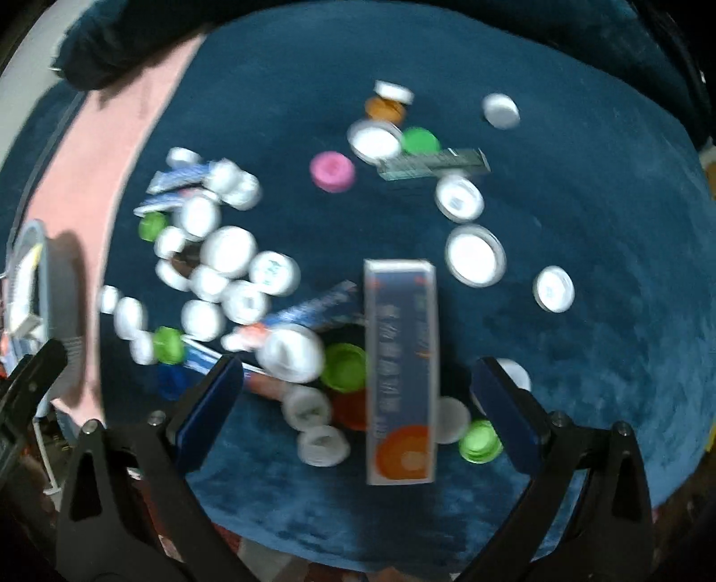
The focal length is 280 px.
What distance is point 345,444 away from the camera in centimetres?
16.2

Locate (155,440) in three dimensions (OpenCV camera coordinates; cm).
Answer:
(-5.4, 4.1, 5.2)

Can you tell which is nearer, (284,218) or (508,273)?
(508,273)

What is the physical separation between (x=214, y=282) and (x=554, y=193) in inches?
10.81

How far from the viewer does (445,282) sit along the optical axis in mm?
171

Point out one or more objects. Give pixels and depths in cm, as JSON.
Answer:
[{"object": "orange bottle", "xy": [384, 108], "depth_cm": 18.6}, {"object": "green strip box", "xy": [434, 164], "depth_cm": 17.8}, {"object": "pink cap", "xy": [332, 171], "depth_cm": 18.1}, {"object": "orange circle", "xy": [403, 453], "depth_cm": 13.4}]

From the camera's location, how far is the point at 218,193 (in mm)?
189

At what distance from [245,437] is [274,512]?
75 millimetres

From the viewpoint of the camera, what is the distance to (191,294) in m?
0.192

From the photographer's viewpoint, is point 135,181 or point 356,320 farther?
point 135,181

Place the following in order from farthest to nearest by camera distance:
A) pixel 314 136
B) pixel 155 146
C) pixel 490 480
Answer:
pixel 155 146 → pixel 314 136 → pixel 490 480

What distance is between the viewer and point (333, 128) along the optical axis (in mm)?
197

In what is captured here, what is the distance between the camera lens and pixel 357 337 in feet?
0.568

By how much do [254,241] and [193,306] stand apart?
7.0cm

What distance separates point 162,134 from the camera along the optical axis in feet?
0.749

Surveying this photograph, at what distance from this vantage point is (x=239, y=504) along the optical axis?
16.6 centimetres

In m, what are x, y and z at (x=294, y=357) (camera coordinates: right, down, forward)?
(-0.034, 0.040, 0.155)

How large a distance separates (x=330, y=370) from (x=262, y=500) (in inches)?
5.30
